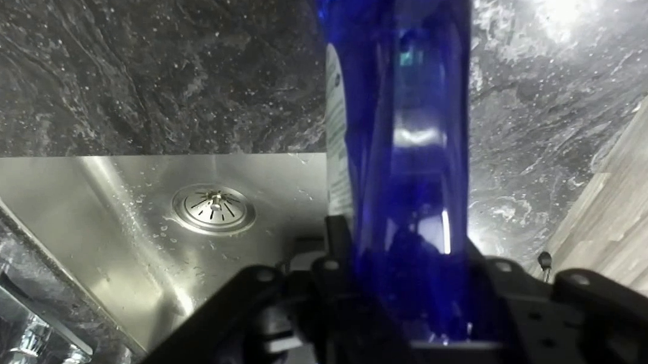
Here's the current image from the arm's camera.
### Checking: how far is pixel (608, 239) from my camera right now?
The camera is 74.4 in from pixel (608, 239).

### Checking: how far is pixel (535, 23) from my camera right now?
The camera is 9.2 in from pixel (535, 23).

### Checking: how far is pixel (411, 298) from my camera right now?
The camera is 5.1 in from pixel (411, 298).

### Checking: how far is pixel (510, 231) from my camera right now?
The camera is 14.9 in from pixel (510, 231).

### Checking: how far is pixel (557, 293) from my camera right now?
The camera is 4.8 in from pixel (557, 293).

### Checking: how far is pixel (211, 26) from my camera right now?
The camera is 9.4 in from pixel (211, 26).

